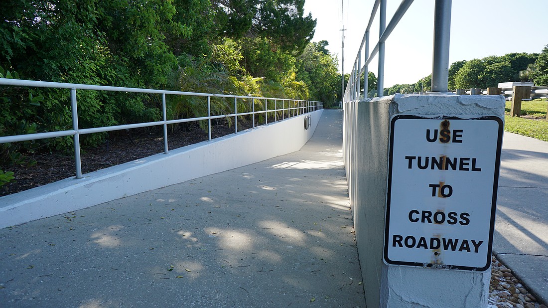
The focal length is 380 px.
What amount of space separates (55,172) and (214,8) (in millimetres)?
12515

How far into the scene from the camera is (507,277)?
272cm

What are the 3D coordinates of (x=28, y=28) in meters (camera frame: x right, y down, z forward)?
(-3.51, -1.80, 5.43)

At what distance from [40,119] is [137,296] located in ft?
14.5

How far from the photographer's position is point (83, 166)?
5348 millimetres

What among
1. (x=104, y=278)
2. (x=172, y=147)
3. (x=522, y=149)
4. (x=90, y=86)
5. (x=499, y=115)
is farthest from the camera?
(x=522, y=149)

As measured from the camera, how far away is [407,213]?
1.74 m

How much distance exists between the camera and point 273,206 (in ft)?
15.1

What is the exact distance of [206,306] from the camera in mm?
2352

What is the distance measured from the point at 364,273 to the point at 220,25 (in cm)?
1419

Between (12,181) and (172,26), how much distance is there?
6036 millimetres

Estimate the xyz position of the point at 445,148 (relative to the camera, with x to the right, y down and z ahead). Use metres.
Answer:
(0.75, -0.02, 1.67)

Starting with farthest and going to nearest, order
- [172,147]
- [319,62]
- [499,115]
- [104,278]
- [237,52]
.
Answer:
[319,62] > [237,52] > [172,147] > [104,278] > [499,115]

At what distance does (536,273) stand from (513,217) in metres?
1.37

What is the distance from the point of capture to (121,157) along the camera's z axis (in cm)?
613

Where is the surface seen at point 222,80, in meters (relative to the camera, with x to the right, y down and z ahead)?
(-1.34, -1.92, 9.93)

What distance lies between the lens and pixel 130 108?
7.41 m

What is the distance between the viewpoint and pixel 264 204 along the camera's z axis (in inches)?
185

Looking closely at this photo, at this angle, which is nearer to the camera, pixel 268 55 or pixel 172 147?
pixel 172 147

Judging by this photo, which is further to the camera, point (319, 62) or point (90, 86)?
point (319, 62)

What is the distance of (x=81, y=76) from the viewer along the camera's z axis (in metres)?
6.24

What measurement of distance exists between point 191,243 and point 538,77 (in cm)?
4215

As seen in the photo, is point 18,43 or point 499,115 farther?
point 18,43
